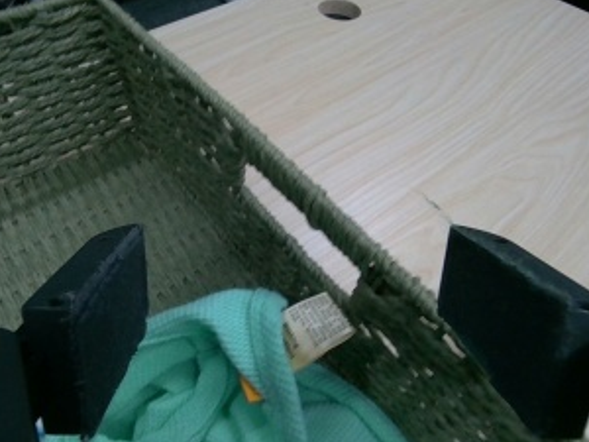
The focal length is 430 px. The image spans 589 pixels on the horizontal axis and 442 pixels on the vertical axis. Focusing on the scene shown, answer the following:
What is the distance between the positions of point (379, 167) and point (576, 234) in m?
0.150

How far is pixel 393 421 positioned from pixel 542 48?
45.3 cm

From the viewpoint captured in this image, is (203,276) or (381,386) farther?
(203,276)

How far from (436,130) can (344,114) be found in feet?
0.267

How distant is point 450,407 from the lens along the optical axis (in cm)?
17.0

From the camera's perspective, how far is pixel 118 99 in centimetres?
30.4

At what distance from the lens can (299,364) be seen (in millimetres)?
184

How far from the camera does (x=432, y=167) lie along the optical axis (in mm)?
356

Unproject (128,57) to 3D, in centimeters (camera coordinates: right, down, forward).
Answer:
(-10.4, -10.2, 26.0)

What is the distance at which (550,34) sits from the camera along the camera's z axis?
510mm

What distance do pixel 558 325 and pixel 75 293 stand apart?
77 millimetres

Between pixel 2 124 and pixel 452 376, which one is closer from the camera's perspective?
pixel 452 376

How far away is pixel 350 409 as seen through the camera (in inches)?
8.90

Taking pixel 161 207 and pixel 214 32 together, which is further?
pixel 214 32

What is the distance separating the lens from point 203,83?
0.200 metres

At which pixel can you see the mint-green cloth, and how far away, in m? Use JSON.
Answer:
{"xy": [234, 401], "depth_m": 0.207}

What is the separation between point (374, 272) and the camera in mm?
164

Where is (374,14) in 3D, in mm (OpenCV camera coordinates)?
(90, -236, 498)
